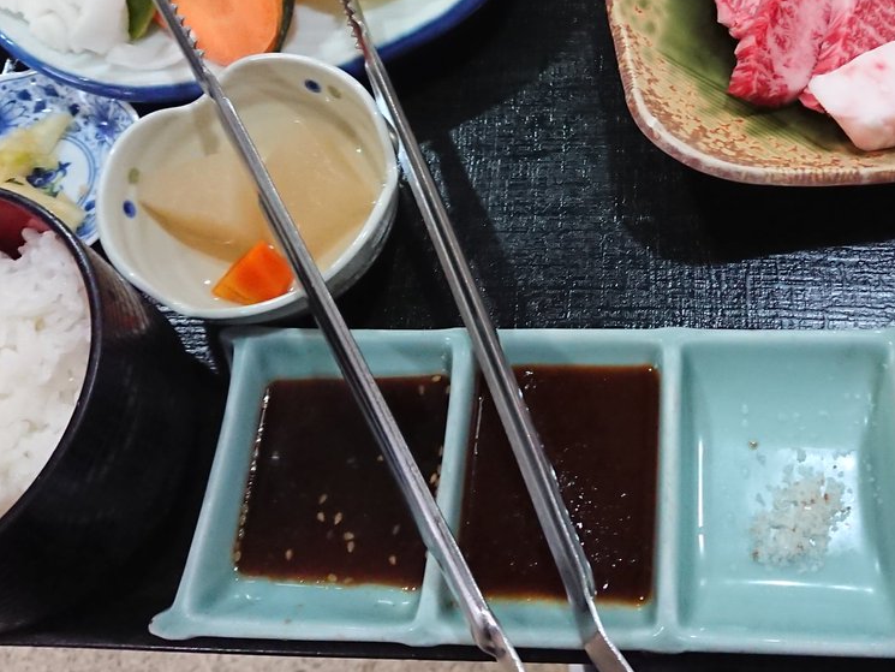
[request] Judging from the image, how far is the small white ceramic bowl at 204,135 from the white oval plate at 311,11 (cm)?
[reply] 6.6 centimetres
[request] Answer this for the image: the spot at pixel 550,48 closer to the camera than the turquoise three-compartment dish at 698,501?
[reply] no
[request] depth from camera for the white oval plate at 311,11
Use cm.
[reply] 47.1 centimetres
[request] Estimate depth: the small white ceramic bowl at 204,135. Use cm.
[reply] 43.0 centimetres
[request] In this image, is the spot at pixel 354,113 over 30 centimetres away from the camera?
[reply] yes
